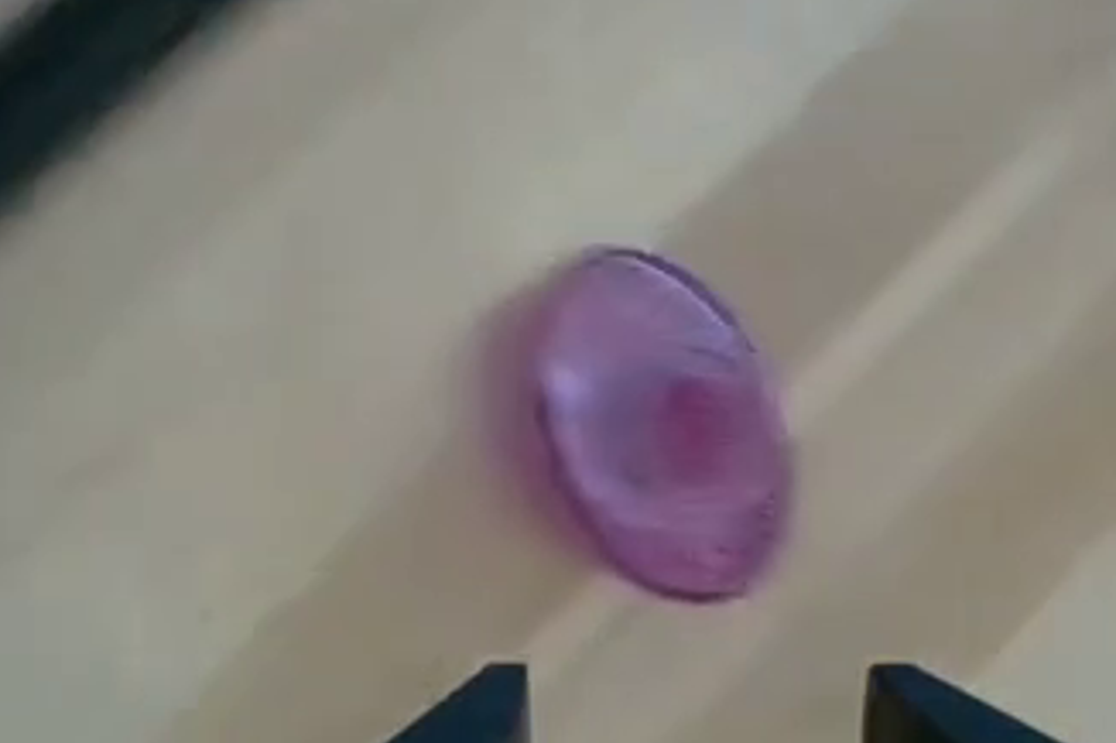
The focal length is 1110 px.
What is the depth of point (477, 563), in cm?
25.7
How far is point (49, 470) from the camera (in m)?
0.232
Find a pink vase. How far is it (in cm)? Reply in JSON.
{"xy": [665, 426], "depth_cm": 18.6}
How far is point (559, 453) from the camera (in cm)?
18.7
